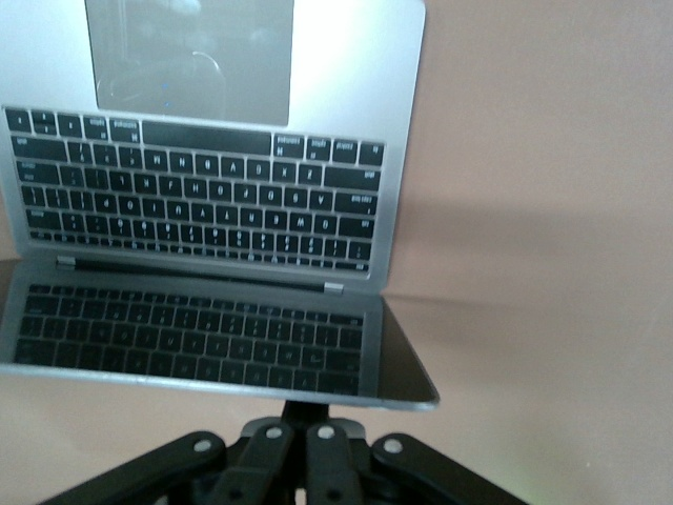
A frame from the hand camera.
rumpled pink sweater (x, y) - No rumpled pink sweater in view
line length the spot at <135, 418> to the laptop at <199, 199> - 24 cm
